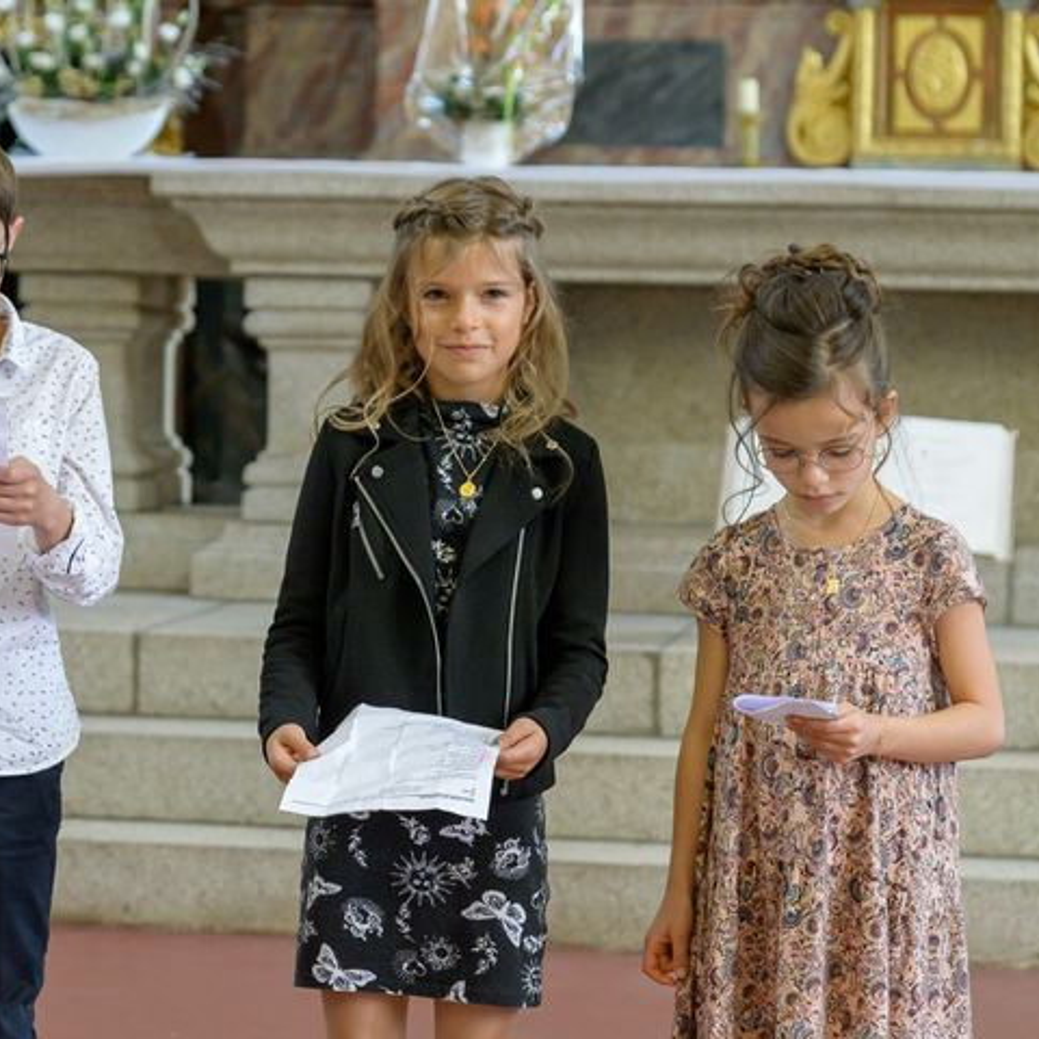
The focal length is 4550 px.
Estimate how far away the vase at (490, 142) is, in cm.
1128.1
